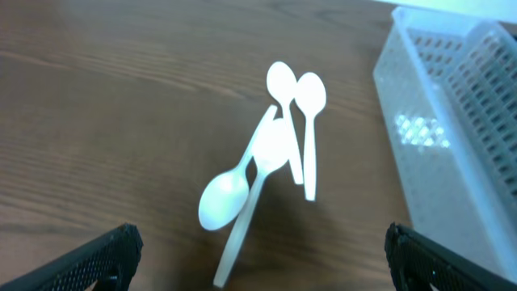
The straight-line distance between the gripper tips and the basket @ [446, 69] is 0.39 m.
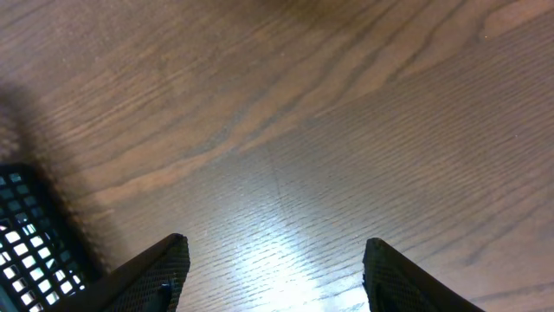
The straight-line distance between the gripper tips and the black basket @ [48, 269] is 0.26 m.
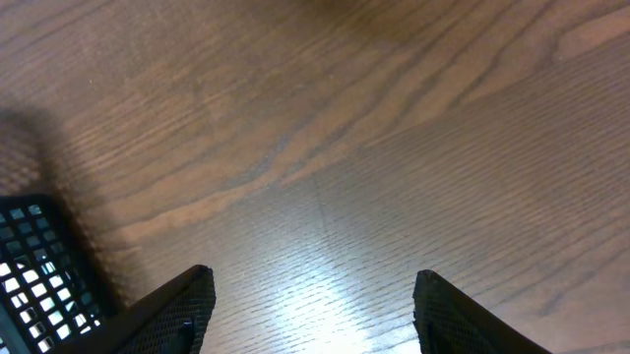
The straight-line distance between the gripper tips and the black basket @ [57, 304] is 0.25 m.
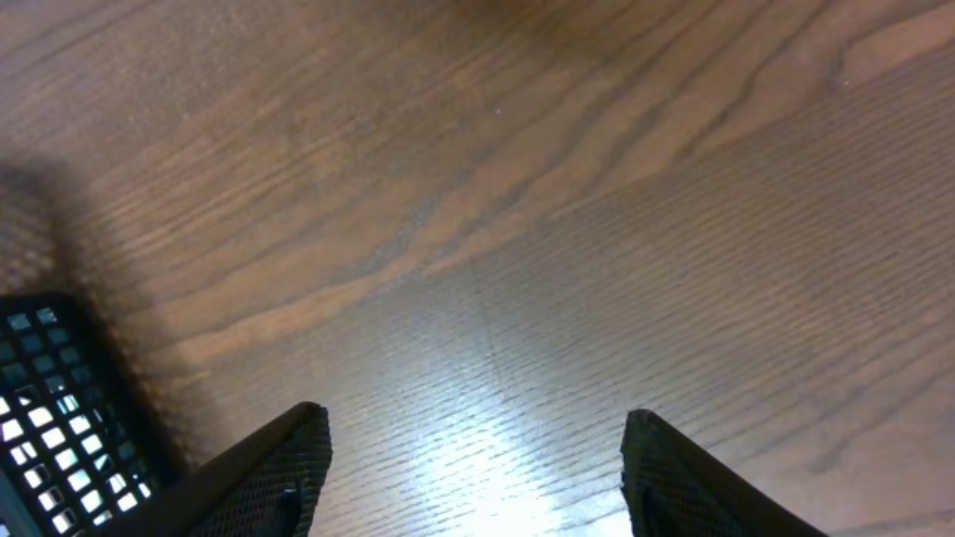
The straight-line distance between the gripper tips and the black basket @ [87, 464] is 0.25 m.
